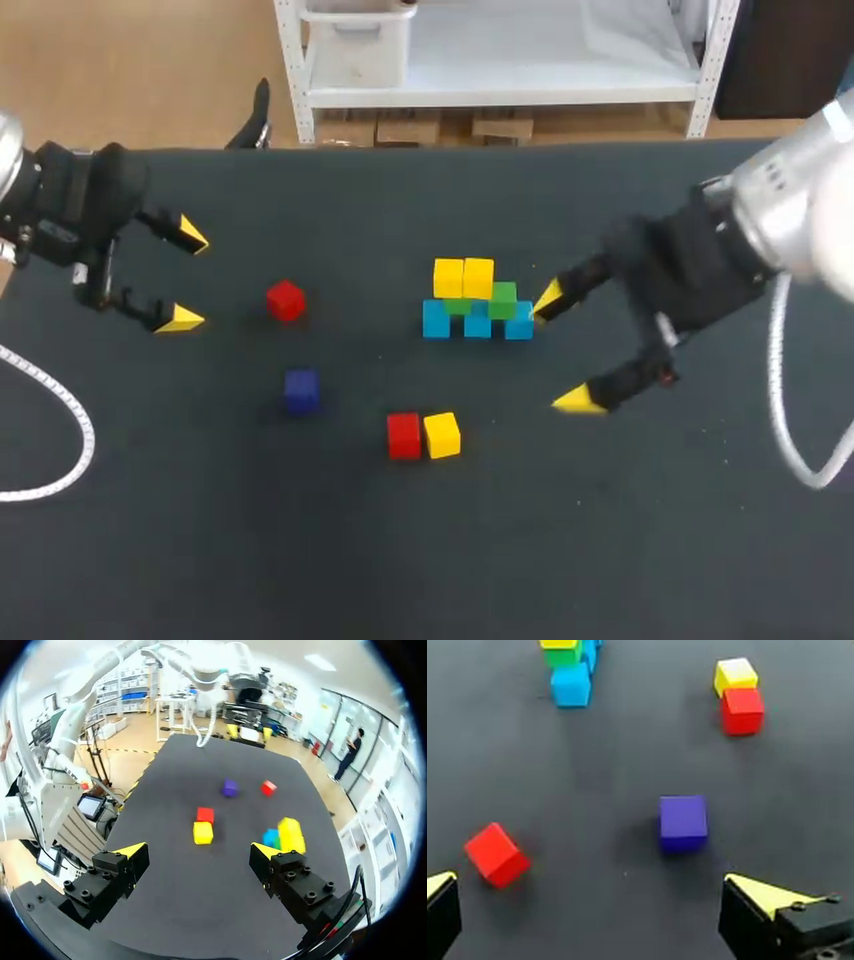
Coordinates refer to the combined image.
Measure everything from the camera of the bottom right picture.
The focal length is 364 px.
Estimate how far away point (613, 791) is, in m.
0.286
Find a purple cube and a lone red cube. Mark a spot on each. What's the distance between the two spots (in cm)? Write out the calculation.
Purple cube: pixel (684, 823), depth: about 23.1 cm
Lone red cube: pixel (498, 852), depth: about 23.6 cm
Offset in the image plane: about 12.7 cm
Depth offset = 23.6 - 23.1 = 0.5 cm
Total distance = sqrt(offset in the image plane^2 + depth offset^2) = sqrt(12.7^2 + 0.5^2) = 12.7 cm
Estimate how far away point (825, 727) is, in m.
0.293
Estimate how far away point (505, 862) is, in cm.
23.2
